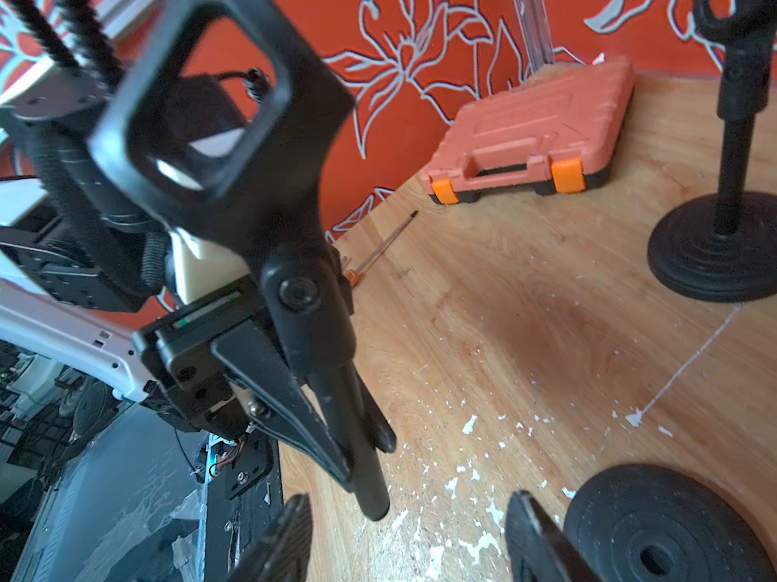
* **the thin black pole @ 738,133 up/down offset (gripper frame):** Up 8.0 cm.
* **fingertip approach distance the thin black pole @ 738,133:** 20.9 cm.
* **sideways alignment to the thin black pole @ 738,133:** Right 22.3 cm.
